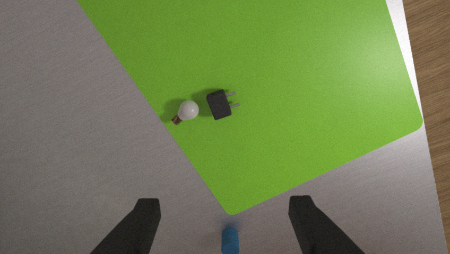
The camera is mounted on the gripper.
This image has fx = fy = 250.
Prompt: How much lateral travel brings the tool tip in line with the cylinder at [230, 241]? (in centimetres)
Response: I'd say 1.2 cm right.

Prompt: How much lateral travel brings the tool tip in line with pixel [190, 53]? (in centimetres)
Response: I'd say 4.7 cm left.

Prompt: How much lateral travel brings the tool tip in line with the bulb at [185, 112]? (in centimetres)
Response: I'd say 5.4 cm left.

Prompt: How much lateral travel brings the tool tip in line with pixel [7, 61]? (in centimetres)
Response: I'd say 31.9 cm left.

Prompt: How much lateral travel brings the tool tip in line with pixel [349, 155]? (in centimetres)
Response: I'd say 21.5 cm right.

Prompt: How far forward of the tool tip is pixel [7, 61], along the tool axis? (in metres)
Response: About 0.272 m along the axis.

